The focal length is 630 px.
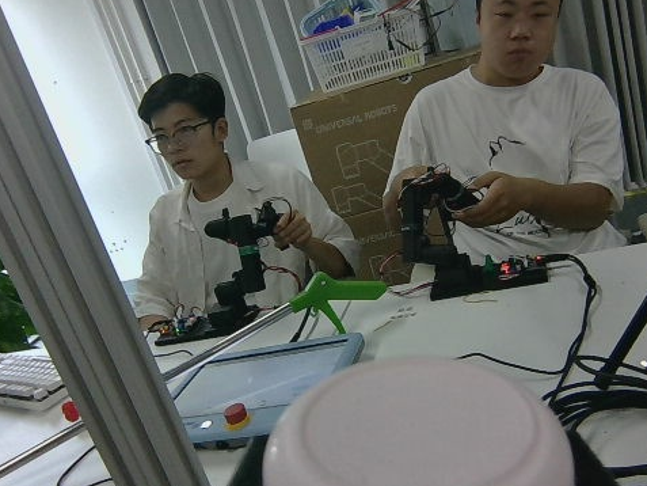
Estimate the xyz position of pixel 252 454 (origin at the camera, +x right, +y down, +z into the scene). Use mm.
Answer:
(-16, 48, 145)

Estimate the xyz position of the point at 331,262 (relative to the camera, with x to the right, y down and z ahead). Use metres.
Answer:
(0.018, 0.043, 1.397)

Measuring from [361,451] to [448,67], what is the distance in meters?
2.361

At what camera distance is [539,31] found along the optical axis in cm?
120.2

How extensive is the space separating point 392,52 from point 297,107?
434mm

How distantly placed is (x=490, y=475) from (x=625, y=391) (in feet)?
2.174

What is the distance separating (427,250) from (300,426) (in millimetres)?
1006

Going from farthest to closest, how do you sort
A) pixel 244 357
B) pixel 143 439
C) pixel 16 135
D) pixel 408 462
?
pixel 244 357 > pixel 143 439 > pixel 16 135 > pixel 408 462

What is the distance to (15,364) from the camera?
52.87 inches

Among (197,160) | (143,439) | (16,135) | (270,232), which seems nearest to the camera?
(16,135)

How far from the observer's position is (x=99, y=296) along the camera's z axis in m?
0.441

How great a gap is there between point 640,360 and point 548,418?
28.67 inches

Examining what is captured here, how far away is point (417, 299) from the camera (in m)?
1.101

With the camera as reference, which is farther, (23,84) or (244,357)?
(244,357)

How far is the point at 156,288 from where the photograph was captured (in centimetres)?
171.9

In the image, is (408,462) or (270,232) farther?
(270,232)

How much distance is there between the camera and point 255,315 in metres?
1.252

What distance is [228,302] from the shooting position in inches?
48.47

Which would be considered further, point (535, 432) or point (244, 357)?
point (244, 357)

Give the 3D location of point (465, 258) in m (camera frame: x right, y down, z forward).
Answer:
(0.248, 0.027, 1.088)

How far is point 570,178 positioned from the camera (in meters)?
1.384

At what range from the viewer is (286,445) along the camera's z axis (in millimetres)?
120

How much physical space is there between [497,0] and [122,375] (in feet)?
3.383
